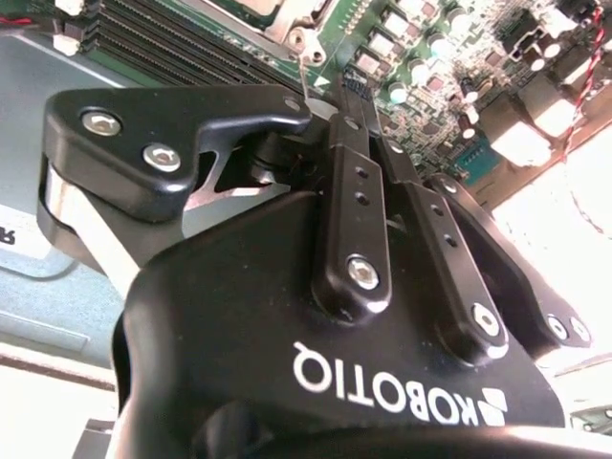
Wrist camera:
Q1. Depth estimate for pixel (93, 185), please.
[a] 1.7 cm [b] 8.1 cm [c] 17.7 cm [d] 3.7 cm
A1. b

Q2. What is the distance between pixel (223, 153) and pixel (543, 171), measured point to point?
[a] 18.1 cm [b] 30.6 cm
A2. a

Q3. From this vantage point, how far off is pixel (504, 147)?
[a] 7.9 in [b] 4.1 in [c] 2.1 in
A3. a

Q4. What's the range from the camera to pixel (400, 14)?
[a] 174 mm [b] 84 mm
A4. a

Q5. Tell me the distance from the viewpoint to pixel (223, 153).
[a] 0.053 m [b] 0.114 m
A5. b

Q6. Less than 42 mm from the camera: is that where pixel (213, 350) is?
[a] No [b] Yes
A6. a

